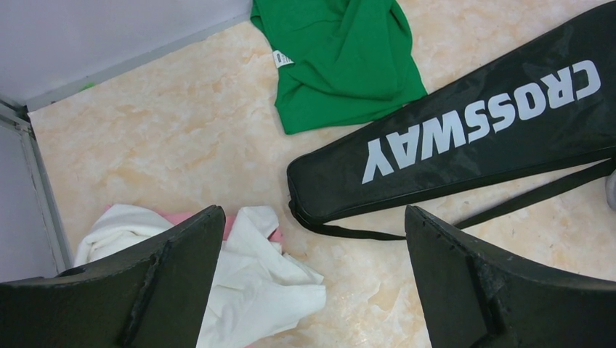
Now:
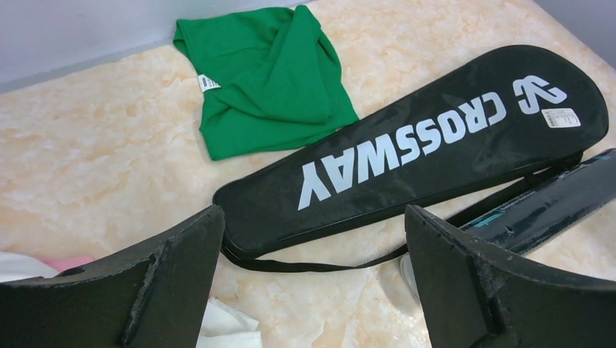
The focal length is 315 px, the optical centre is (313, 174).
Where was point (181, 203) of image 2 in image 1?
[260, 171]
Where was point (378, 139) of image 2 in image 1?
[445, 116]
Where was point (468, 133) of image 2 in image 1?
[548, 108]
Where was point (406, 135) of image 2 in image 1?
[476, 112]
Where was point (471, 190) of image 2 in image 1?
[543, 170]
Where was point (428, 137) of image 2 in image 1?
[501, 113]
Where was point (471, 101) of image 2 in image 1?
[557, 72]
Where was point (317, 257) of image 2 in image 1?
[378, 226]
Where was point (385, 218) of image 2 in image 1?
[445, 194]
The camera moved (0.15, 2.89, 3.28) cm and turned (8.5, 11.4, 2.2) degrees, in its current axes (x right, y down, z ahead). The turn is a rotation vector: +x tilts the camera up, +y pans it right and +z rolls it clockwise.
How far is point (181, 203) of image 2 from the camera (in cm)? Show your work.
In image 1: (260, 171)
Lens distortion: small
With the camera's turn undone = (260, 171) rotated by (-8.5, -11.4, -2.2) degrees = (192, 223)
Disparity in y = 223 − 203 = 20 px
Pixels from centre = 223 − 174 = 49 px
Depth = (focal length × move down − pixels from centre × move ahead) ÷ disparity = (315 × 2.89 − 49 × 3.28) ÷ 20 = (910.35 − 160.72) ÷ 20 = 749.63 ÷ 20 = 37.5 cm
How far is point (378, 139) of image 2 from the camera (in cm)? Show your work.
In image 1: (445, 116)
Lens distortion: small
With the camera's turn undone = (445, 116) rotated by (-8.5, -11.4, -2.2) degrees = (373, 162)
Disparity in y = 162 − 139 = 23 px
Pixels from centre = 162 − 174 = -12 px
Depth = (focal length × move down − pixels from centre × move ahead) ÷ disparity = (315 × 2.89 − (-12) × 3.28) ÷ 23 = (910.35 − (-39.36)) ÷ 23 = 949.71 ÷ 23 = 41.3 cm
